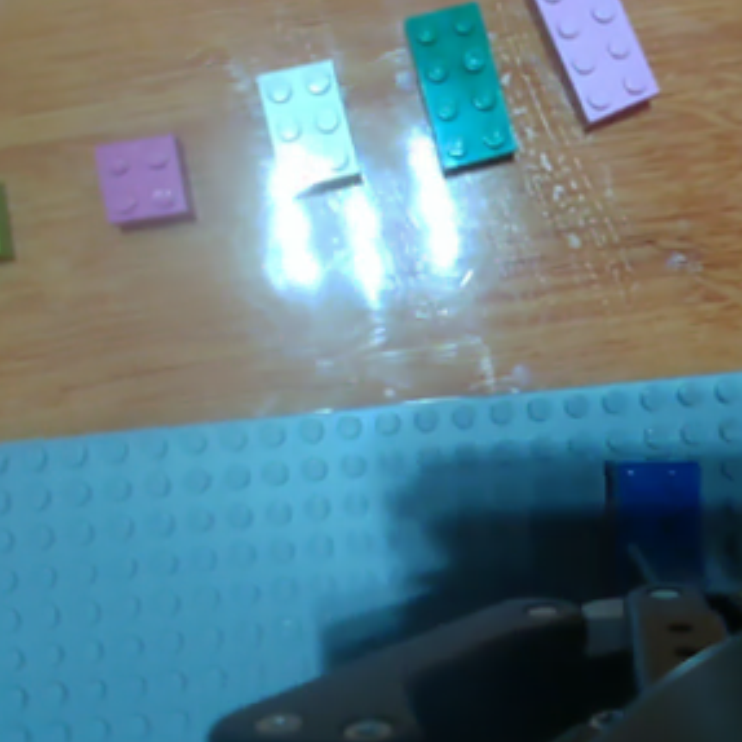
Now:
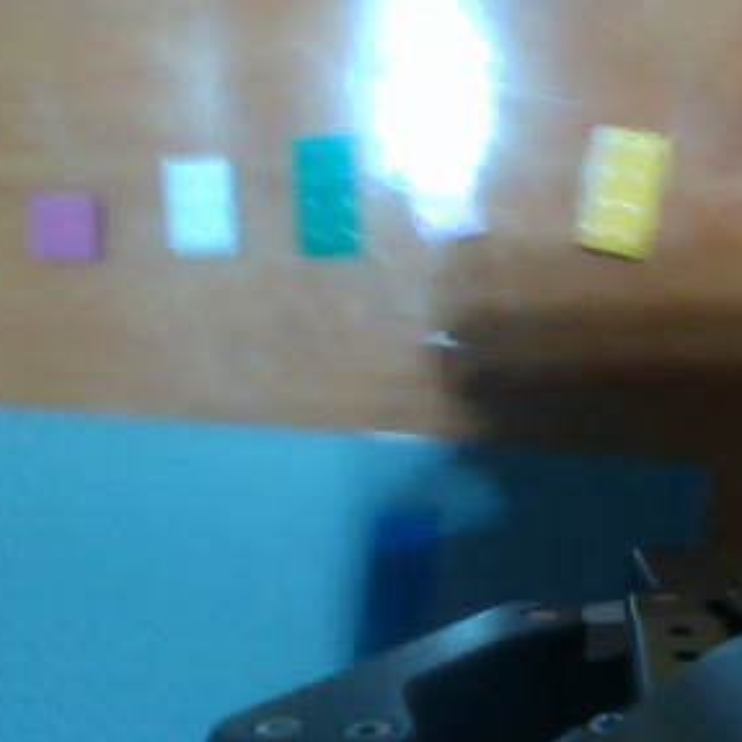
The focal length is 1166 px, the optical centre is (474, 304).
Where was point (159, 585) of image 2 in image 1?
[331, 626]
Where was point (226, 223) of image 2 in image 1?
[343, 146]
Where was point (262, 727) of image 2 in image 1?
on the gripper
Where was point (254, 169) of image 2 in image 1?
[368, 72]
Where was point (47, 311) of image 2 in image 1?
[135, 296]
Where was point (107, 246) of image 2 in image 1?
[198, 201]
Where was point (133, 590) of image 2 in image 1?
[299, 639]
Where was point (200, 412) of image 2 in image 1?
[347, 392]
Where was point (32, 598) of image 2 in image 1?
[170, 674]
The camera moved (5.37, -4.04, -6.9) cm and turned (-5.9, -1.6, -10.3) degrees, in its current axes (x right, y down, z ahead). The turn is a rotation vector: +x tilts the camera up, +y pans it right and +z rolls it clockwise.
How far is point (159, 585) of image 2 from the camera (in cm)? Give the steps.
In image 1: (331, 626)
Lens distortion: small
Without the rotation = (331, 626) rotated by (5.9, 1.6, 10.3) degrees = (323, 473)
Shift in x = 323 - 159 = 164 px
Pixels from centre = 323 - 474 = -151 px
Depth = (focal length × move right - pixels from centre × move ahead) / shift = (1166 × 5.37 - (-151) × (-6.9)) / 164 = (6261.42 - 1041.9) / 164 = 5219.52 / 164 = 31.8 cm
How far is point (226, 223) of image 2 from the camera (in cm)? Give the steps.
In image 1: (343, 146)
Lens distortion: small
Without the rotation = (343, 146) rotated by (5.9, 1.6, 10.3) degrees = (415, 4)
Shift in y = 4 - 223 = -219 px
Pixels from centre = 4 - 304 = -300 px
Depth = (focal length × move down - pixels from centre × move ahead) / shift = (1166 × (-4.04) - (-300) × (-6.9)) / (-219) = (-4710.64 - 2070) / (-219) = -6780.64 / (-219) = 31.0 cm
